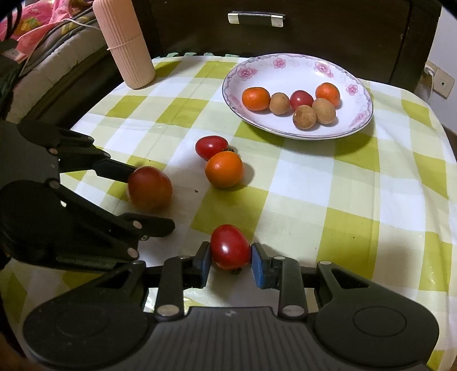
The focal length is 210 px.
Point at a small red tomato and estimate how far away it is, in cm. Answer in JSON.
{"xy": [230, 246], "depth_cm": 13.2}
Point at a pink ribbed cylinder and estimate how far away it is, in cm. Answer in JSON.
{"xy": [126, 42], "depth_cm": 22.5}
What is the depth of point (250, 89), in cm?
22.1
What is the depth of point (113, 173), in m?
0.17
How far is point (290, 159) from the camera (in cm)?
20.8
